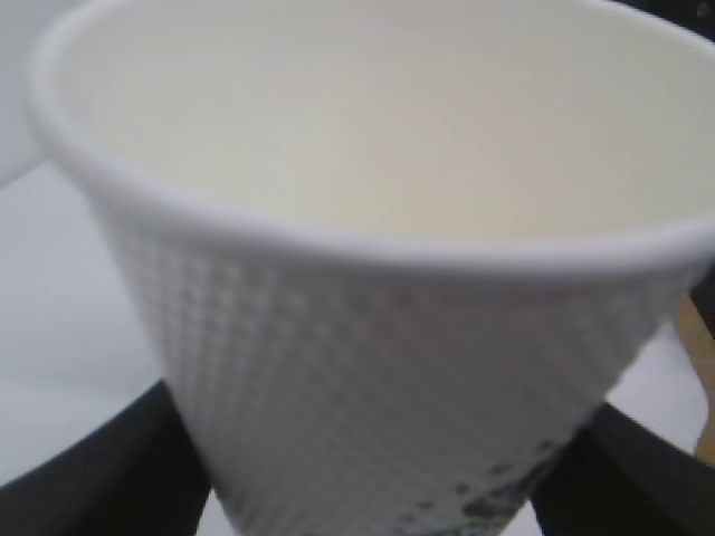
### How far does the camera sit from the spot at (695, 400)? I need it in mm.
Approximately 320 mm

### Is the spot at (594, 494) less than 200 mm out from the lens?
Yes

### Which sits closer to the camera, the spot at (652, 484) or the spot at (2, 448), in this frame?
The spot at (652, 484)

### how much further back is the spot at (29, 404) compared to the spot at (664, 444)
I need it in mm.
Approximately 233 mm

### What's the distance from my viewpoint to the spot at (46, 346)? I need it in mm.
Approximately 355 mm

